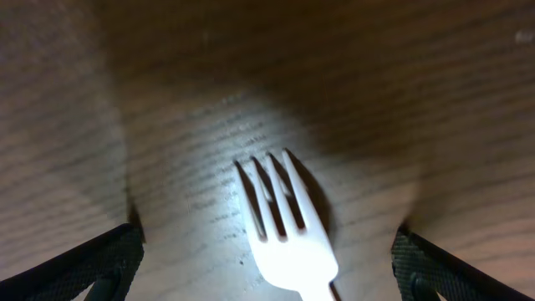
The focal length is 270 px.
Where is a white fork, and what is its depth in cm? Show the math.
Location: (294, 257)
Endpoints: (250, 246), (319, 220)
Apparent span = sqrt((319 - 250)**2 + (246 - 220)**2) = 74 px
Real span ~ 2.4 cm
Depth = focal length * real span / apparent span = 270 * 2.4 / 74 = 8.8 cm
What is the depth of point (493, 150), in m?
0.073
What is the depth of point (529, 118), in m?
0.069
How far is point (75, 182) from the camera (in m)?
0.084
